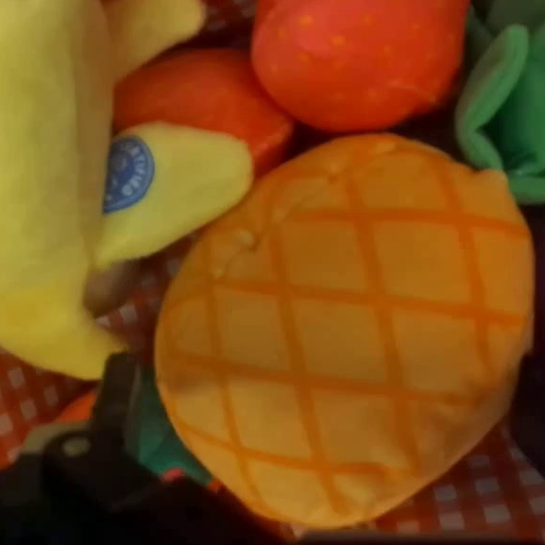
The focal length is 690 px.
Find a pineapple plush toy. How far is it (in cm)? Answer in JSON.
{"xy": [344, 326], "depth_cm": 13.8}
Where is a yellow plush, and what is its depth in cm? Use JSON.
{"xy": [8, 47], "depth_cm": 12.2}
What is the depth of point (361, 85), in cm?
15.3
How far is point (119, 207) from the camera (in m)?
0.167
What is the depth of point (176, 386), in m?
0.157
